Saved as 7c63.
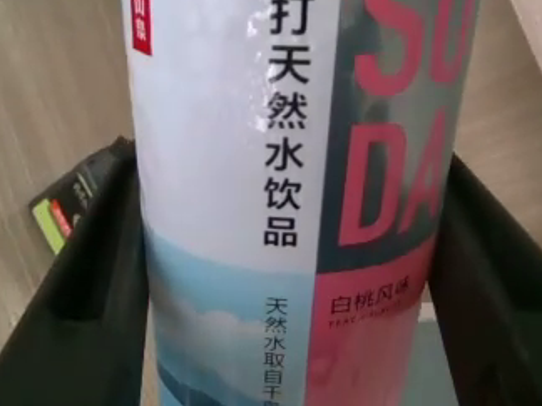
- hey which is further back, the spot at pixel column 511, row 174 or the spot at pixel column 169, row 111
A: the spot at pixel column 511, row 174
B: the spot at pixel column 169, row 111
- A
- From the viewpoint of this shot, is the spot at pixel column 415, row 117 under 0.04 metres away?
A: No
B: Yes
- A
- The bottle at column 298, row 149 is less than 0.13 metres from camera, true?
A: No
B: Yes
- B
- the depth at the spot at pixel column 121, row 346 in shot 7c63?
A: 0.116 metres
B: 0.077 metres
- B
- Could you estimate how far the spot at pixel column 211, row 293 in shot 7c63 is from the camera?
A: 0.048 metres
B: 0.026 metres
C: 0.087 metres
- C
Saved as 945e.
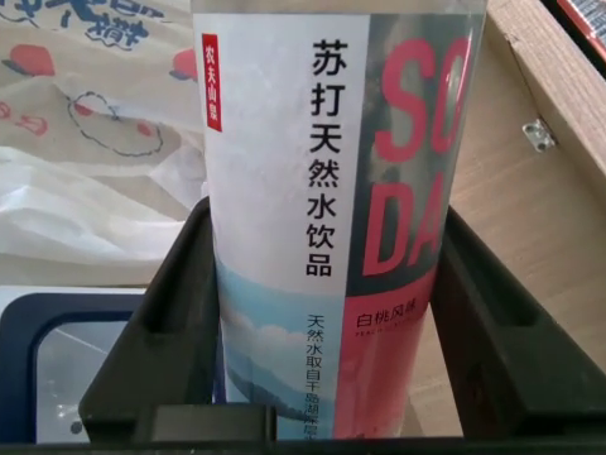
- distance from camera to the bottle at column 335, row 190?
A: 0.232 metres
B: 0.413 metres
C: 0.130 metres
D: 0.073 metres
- D
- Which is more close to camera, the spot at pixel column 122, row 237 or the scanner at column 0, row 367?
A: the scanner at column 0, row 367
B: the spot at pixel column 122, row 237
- A
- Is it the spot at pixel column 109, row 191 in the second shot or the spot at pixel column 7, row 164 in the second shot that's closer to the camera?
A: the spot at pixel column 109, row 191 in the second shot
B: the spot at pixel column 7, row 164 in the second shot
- B
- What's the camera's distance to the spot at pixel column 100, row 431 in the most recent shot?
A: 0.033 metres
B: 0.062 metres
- B
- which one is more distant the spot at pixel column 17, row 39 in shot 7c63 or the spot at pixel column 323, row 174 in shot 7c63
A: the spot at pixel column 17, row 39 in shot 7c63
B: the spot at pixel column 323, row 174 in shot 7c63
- A
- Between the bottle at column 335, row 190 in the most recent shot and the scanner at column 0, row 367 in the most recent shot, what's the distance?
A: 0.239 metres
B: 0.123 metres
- B
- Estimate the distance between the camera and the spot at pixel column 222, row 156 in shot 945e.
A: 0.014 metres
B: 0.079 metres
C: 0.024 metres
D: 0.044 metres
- B
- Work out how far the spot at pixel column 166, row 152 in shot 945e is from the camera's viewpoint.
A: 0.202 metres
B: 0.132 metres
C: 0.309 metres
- C
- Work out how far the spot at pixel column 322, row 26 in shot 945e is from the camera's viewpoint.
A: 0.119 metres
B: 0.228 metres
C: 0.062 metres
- C
